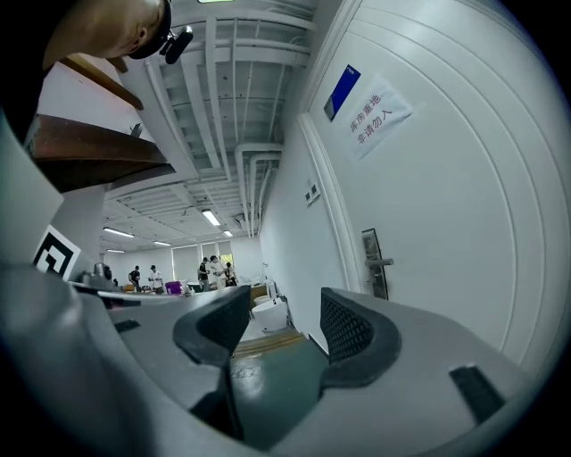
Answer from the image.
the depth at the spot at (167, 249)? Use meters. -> 3.61
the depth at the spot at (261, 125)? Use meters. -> 1.34
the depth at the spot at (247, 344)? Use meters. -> 1.52
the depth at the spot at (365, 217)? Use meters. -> 0.52
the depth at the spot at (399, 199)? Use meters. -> 0.36
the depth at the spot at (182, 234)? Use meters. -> 3.60
